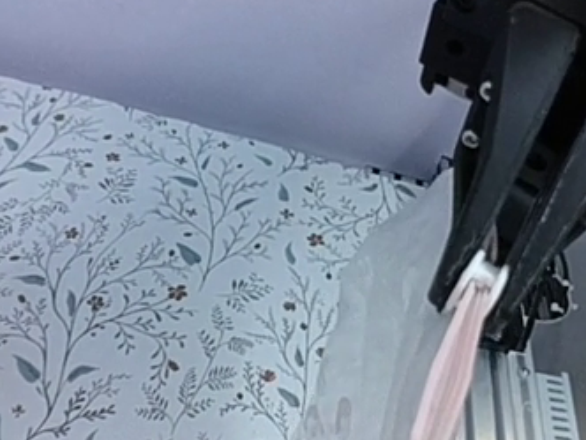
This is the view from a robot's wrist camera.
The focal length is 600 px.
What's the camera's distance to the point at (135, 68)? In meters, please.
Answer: ~0.776 m
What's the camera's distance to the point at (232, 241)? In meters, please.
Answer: ~0.605 m
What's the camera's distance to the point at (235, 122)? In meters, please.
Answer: ~0.803 m
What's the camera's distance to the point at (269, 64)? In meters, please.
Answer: ~0.739 m
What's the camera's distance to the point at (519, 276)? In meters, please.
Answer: ~0.126 m
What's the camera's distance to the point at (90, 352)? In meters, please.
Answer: ~0.477 m
